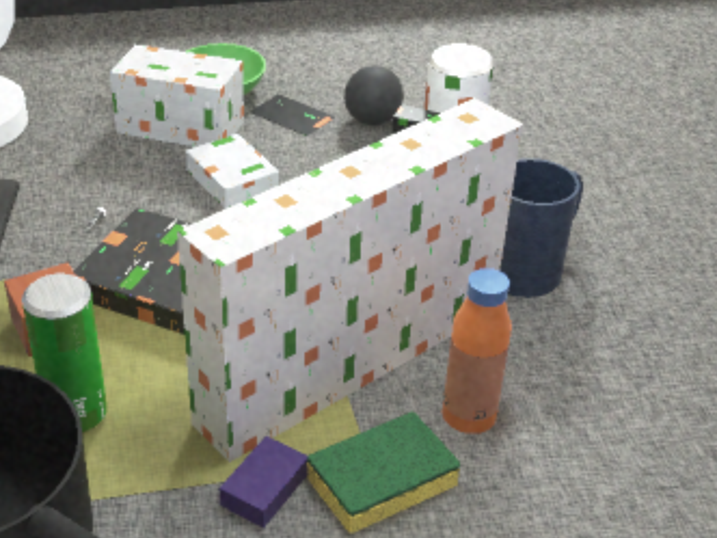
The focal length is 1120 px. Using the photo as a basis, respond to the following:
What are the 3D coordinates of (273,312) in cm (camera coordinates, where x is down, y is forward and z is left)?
(3.2, 83.0, 6.3)

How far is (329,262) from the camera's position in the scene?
2.774ft

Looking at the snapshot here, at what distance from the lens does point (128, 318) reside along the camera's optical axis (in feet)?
3.349

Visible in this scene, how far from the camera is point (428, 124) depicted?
921 mm

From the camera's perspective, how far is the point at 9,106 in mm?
1246

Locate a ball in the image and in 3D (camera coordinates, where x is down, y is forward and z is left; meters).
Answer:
(374,96), at (-0.191, 1.257, -0.017)

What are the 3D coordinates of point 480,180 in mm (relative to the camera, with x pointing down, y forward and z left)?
(-71, 926, -97)

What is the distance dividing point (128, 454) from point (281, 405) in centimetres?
13.1

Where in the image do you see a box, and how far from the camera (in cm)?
(232, 171), 117.0 cm

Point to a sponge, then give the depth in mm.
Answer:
(383, 472), 857 mm

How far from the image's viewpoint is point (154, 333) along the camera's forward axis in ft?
3.300

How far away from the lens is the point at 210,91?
1.205m

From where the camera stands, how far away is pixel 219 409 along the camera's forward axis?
0.863m

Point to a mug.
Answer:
(538,225)

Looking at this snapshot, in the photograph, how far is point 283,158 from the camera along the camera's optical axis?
1243 millimetres
